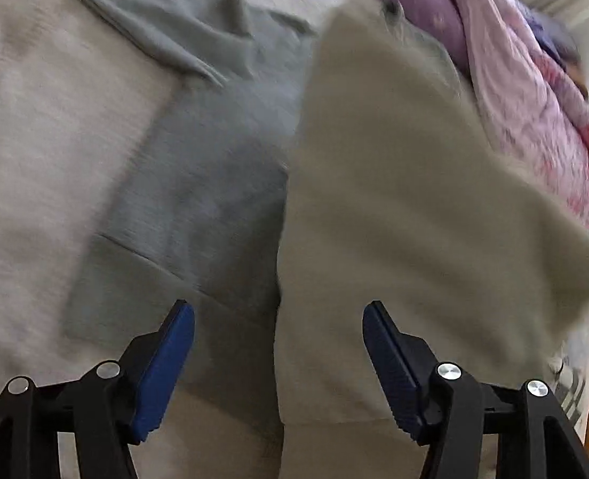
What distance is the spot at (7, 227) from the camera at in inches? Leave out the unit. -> 6.7
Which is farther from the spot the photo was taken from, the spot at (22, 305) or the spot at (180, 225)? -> spot at (180, 225)
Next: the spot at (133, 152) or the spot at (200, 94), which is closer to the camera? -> spot at (133, 152)
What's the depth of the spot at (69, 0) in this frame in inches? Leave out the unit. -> 8.3
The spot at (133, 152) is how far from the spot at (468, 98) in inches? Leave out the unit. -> 26.0
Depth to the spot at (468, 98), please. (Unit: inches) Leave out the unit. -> 23.2
